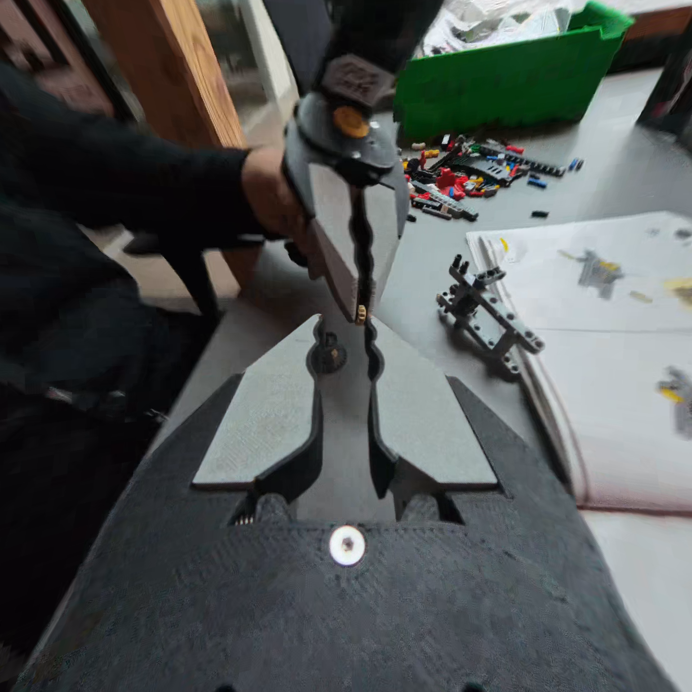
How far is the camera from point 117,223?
0.34 meters

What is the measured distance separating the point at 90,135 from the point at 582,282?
0.48 metres

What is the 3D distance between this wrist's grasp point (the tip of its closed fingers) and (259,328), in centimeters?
15.3

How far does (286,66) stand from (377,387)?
212.08 inches

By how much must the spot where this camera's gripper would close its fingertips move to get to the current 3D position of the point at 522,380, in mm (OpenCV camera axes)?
(126, 39, 54)

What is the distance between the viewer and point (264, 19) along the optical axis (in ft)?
10.72

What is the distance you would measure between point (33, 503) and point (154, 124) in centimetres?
96.5

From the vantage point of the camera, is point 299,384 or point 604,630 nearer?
point 604,630

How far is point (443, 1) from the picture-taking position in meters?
0.14

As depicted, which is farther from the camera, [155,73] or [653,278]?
[155,73]

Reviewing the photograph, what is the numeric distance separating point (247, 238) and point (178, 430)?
1.157ft

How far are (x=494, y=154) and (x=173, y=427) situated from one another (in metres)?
0.51

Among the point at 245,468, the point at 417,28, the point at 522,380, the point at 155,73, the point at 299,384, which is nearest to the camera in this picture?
the point at 245,468

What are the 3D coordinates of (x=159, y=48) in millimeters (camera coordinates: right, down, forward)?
(-427, -682, 666)

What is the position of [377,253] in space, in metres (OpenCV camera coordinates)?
(0.019, -0.058, 0.181)

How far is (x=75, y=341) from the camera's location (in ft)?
0.80

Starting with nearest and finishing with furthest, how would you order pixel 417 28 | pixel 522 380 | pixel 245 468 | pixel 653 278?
pixel 245 468 < pixel 417 28 < pixel 522 380 < pixel 653 278

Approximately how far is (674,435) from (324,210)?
237 mm

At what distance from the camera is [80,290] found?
10.39 inches

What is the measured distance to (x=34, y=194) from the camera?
26.6cm

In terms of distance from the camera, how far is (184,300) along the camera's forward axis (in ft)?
4.77

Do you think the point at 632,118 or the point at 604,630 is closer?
the point at 604,630

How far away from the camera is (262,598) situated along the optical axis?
0.04 meters

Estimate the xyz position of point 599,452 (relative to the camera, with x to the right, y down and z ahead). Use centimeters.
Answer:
(13.8, 5.8, 15.9)

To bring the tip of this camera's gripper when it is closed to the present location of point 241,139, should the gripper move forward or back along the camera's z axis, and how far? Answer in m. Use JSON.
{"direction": "forward", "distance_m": 0.760}

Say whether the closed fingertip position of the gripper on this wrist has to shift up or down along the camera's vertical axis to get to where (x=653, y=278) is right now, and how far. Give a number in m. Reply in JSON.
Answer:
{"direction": "up", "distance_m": 0.042}

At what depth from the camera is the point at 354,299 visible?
170 millimetres
